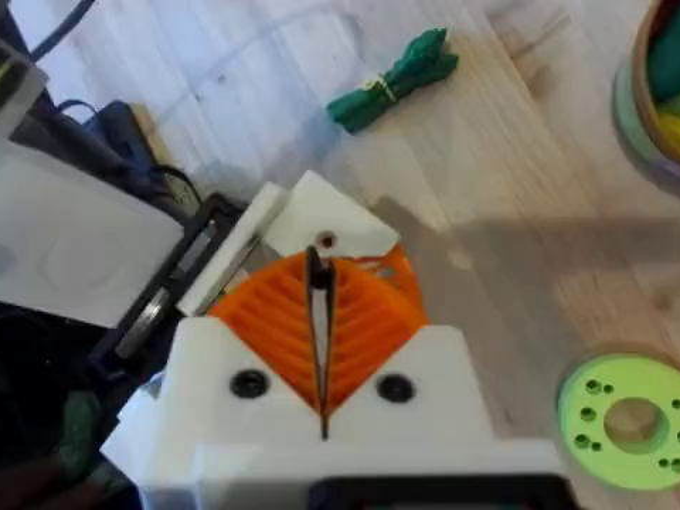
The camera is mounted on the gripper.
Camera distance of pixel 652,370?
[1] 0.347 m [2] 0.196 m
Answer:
[1]
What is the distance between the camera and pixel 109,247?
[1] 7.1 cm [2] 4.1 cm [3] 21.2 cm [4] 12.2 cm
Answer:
[3]
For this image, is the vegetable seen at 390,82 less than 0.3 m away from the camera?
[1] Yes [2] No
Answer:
[2]
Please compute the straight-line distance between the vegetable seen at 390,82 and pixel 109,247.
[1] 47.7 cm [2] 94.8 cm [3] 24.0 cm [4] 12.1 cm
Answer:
[3]
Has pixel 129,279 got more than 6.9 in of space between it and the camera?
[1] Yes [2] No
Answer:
[1]
